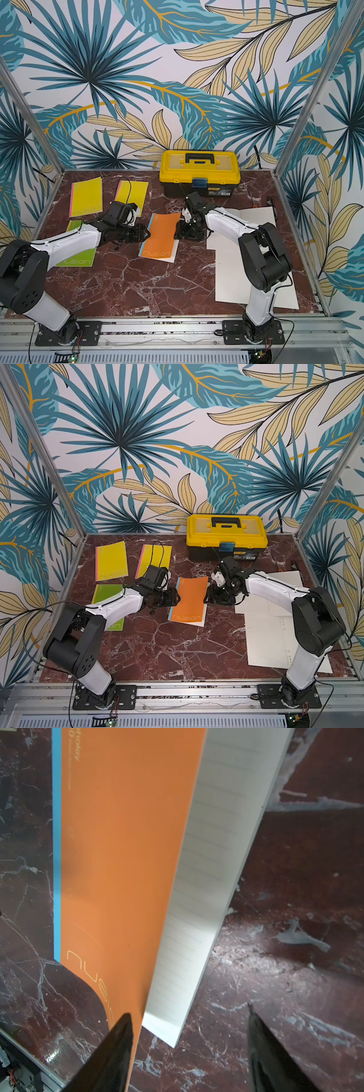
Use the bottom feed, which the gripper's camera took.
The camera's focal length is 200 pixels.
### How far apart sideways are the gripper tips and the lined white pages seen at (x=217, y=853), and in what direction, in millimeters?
Right 15 mm.

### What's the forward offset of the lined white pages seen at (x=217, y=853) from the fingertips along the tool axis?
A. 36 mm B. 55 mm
B

